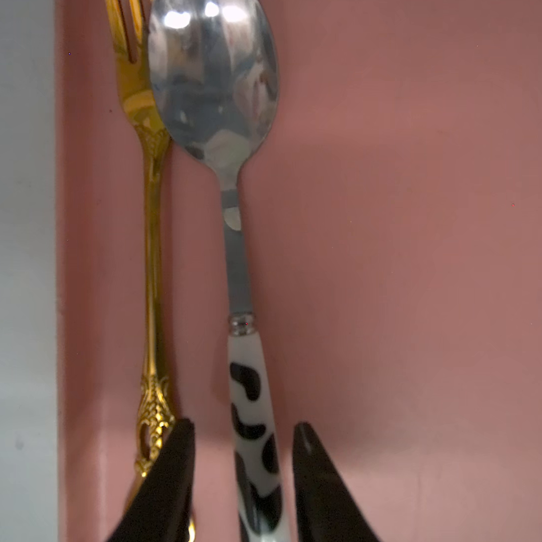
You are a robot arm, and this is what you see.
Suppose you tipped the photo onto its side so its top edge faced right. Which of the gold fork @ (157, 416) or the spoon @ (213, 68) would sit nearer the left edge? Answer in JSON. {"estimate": "the gold fork"}
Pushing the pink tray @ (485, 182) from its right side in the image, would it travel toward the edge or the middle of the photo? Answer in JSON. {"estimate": "the middle"}
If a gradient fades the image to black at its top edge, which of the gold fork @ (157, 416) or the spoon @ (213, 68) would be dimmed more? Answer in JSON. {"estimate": "the spoon"}
